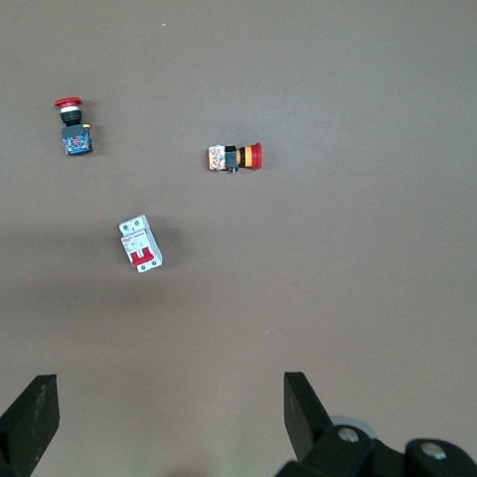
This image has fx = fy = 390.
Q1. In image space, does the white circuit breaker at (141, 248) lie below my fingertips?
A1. no

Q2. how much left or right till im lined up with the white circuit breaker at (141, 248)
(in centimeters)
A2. left by 6.2 cm

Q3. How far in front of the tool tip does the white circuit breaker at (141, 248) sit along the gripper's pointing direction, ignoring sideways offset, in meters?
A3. 0.378 m

